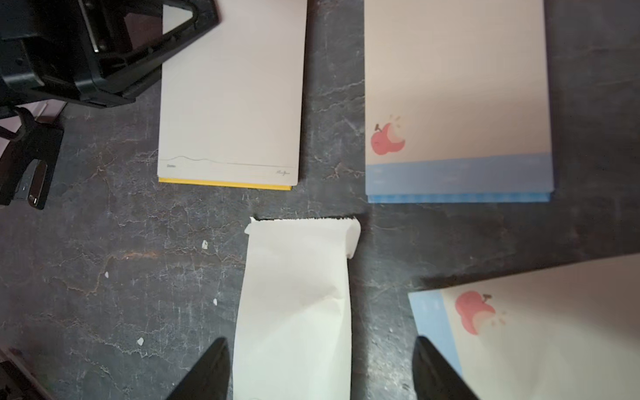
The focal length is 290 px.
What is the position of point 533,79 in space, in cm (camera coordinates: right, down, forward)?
(10.3, -5.4, 14.2)

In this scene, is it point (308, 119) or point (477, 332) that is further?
point (308, 119)

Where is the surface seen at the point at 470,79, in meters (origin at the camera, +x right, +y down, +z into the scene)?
(0.079, -0.059, 0.154)

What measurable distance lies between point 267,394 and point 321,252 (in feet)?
0.33

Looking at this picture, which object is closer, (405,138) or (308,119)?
(405,138)

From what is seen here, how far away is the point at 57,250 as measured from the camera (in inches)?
13.88

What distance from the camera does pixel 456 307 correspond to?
15.4 centimetres

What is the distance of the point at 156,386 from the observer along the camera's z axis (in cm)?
26.3

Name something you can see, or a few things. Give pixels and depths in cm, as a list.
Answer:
- plain cream page (296,318): 20.4 cm
- blue-edged page (582,342): 13.7 cm

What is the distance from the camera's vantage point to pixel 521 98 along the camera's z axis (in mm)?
144

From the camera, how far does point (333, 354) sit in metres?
0.19

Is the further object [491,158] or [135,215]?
[135,215]

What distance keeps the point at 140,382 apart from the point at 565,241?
0.34 metres

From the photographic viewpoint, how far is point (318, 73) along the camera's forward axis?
0.21 meters

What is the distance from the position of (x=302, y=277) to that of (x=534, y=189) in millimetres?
141

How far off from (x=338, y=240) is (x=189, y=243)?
0.14 m

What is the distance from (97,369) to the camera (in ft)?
0.99

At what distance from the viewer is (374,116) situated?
17.7 cm
